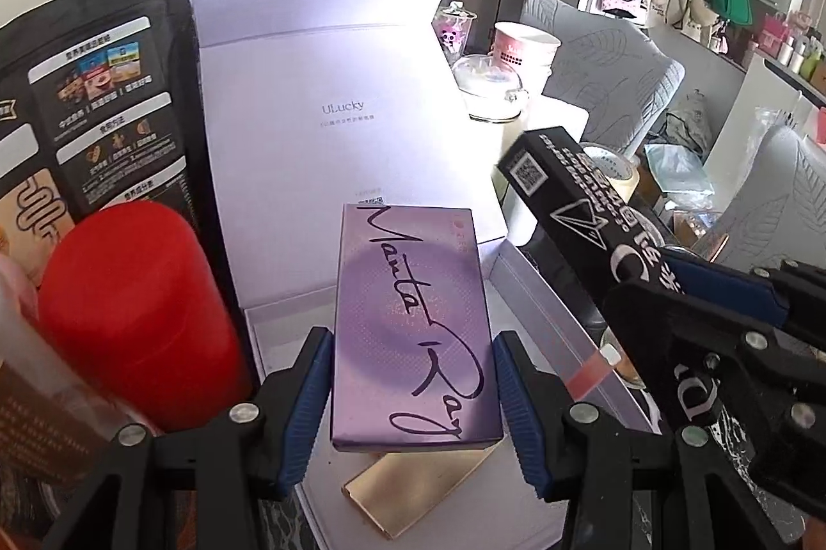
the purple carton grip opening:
4.8 cm
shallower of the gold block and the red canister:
the red canister
